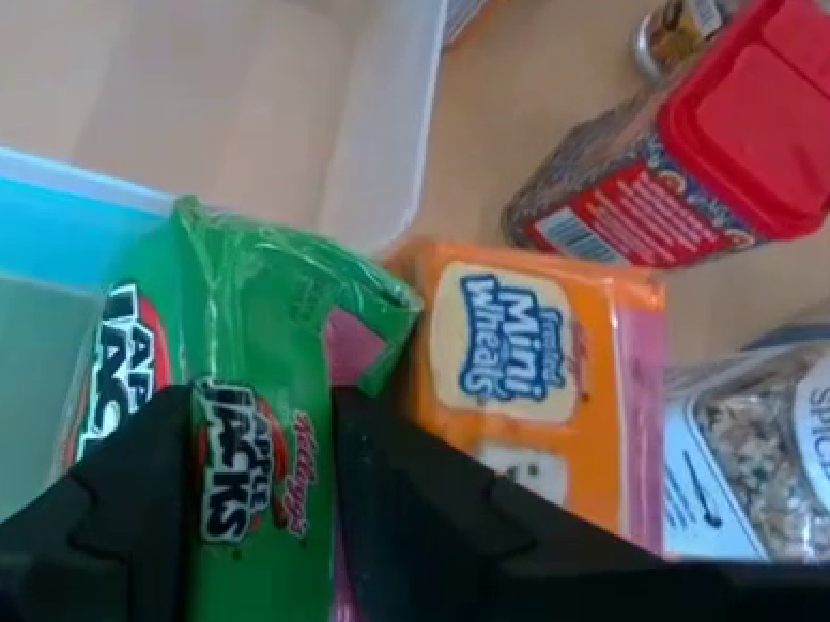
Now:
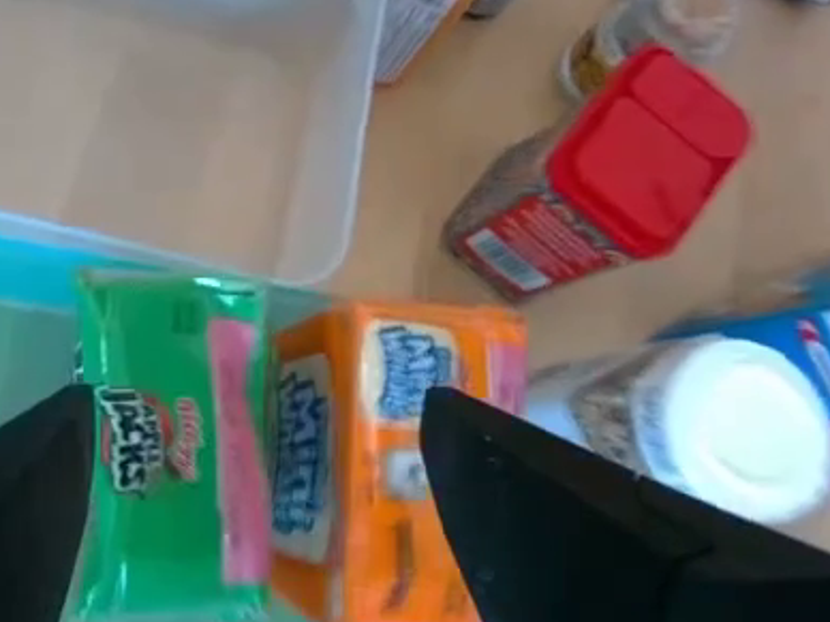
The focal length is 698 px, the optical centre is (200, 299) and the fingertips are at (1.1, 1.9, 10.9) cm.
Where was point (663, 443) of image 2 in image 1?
out of view
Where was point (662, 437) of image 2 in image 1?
out of view
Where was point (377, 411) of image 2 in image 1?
[459, 384]
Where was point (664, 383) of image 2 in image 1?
out of view
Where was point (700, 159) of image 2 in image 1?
out of view
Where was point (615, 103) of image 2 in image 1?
[742, 50]
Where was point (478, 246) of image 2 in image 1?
[550, 231]
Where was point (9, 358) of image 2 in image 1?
out of view
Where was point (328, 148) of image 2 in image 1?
[386, 102]
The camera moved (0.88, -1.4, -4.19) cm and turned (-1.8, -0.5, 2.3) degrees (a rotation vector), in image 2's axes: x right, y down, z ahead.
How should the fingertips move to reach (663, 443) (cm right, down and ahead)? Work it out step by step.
In image 1: out of view, so can't triangulate
Depth: about 17.1 cm
Right of the camera: about 11.5 cm
Down from the camera: about 3.6 cm
From the fingertips = (right, down, depth) - fingertips = (11.5, 3.6, 17.1) - (1.1, 1.9, 10.9) = (10.4, 1.7, 6.2) cm
Between the fingers? no
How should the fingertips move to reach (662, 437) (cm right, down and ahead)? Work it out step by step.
In image 1: out of view, so can't triangulate
Depth: about 17.1 cm
Right of the camera = (x - centre x) * depth / focal length = (662 - 200) * 17.1 / 698 = 11.3 cm
Down from the camera = (y - centre y) * depth / focal length = (437 - 299) * 17.1 / 698 = 3.4 cm
From the fingertips = (right, down, depth) - fingertips = (11.3, 3.4, 17.1) - (1.1, 1.9, 10.9) = (10.2, 1.5, 6.2) cm
Between the fingers? no
